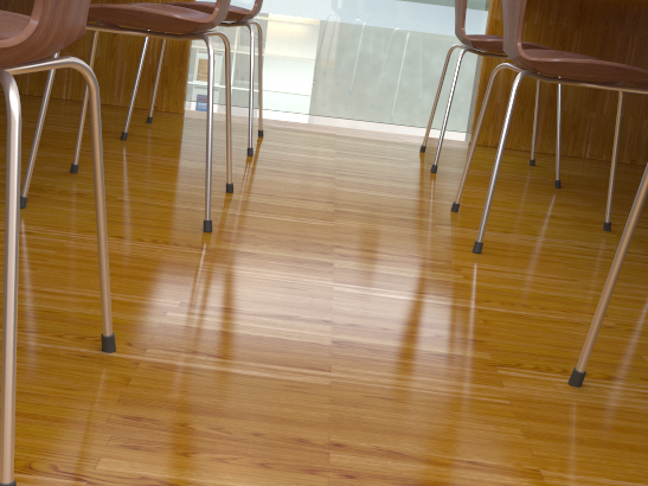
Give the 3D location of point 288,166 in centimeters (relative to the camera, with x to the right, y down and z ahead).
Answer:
(-10, -21, 284)

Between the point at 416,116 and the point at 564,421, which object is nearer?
the point at 564,421

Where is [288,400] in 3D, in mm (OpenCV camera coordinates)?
(-42, 182, 1235)

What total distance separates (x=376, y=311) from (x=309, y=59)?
2257 millimetres

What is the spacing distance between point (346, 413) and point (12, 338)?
0.45m

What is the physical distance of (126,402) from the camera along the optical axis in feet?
3.82

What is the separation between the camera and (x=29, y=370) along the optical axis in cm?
122

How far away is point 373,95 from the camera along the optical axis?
380cm

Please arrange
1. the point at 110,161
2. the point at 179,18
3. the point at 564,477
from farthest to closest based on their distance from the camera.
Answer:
the point at 110,161, the point at 179,18, the point at 564,477

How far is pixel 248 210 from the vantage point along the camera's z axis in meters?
2.23

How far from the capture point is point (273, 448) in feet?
3.62

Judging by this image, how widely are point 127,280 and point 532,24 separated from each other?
247cm

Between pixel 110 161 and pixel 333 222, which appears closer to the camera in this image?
pixel 333 222

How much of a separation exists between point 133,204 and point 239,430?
3.57 feet

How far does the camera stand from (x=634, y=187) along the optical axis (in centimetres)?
325

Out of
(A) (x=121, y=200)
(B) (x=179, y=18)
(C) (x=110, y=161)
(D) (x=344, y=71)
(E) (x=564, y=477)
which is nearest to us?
(E) (x=564, y=477)

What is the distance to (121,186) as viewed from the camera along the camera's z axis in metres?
2.30

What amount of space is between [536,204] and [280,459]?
1.79 m

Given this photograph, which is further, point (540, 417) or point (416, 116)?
point (416, 116)

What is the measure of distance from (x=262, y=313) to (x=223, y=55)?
2.33m

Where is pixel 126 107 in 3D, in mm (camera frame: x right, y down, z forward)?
(-693, -474, 3634)

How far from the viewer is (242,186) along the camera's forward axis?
8.12ft

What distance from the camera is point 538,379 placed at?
1.42 m
